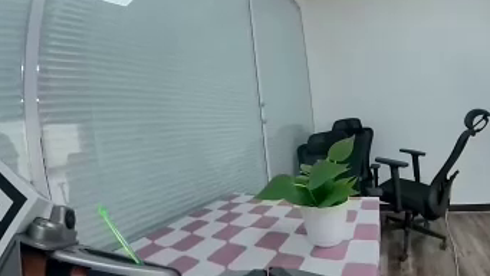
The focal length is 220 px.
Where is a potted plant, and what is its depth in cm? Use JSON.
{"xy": [322, 223], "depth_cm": 41.5}
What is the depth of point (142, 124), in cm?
63.7
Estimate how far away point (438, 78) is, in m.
1.782
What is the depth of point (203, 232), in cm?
58.7
